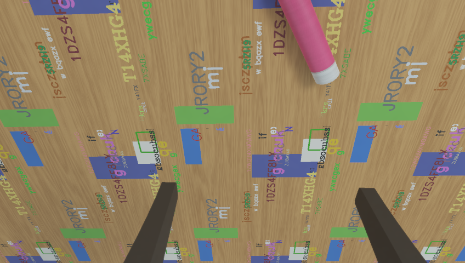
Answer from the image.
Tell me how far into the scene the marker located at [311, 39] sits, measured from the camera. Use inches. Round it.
7 inches.
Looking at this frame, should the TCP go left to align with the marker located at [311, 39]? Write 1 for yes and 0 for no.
0
